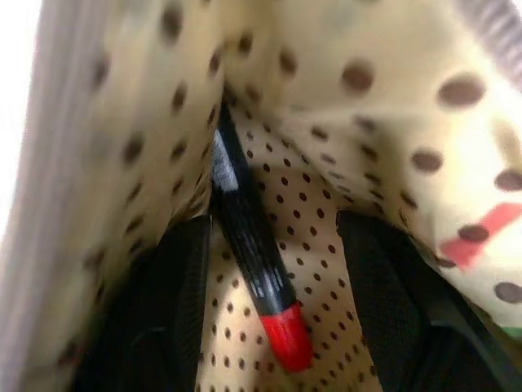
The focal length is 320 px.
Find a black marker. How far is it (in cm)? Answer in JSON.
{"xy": [245, 246], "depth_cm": 11.7}
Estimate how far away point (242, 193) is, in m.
0.113
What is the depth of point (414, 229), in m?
0.067
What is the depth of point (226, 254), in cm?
12.8
